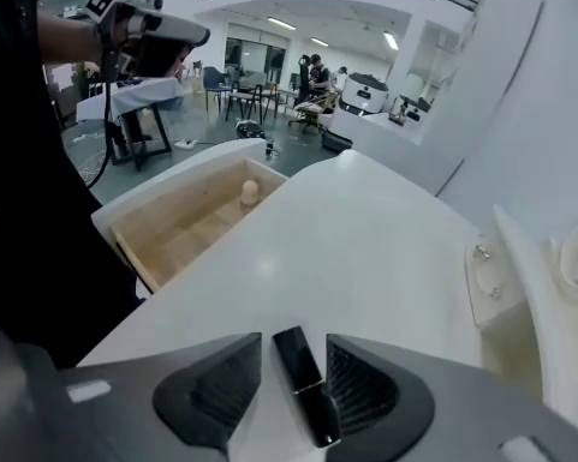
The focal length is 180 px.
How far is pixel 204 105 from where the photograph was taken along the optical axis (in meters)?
3.130

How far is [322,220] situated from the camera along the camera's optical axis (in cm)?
20.2

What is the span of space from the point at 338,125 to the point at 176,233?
2.490m

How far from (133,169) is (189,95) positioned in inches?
127.31

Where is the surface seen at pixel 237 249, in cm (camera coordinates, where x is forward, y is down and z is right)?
(15.3, 1.5, -4.5)

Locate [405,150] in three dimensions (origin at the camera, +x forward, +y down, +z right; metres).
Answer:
(0.867, -0.462, 0.645)

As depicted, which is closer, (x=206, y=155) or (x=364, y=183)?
(x=364, y=183)

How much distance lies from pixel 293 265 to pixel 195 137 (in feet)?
8.237

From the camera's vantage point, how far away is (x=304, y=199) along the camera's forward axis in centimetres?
22.0

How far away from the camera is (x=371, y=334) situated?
12.1 centimetres

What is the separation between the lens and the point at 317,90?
7.999 feet

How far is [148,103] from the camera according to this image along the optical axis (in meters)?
1.087

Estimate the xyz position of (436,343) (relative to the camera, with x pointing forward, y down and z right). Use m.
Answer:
(0.120, 0.103, 0.139)

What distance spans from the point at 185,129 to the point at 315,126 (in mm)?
2011

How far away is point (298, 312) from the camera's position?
124 millimetres

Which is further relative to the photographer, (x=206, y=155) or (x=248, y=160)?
(x=248, y=160)

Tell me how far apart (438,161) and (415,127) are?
678 mm

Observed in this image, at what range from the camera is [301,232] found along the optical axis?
18.2 centimetres

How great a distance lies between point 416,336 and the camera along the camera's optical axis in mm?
123

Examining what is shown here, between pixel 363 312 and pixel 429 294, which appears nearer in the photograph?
pixel 363 312

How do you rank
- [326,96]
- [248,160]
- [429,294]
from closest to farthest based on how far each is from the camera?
[429,294]
[248,160]
[326,96]

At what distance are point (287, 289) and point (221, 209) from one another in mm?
303

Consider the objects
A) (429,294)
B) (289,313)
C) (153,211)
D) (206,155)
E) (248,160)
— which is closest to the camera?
(289,313)
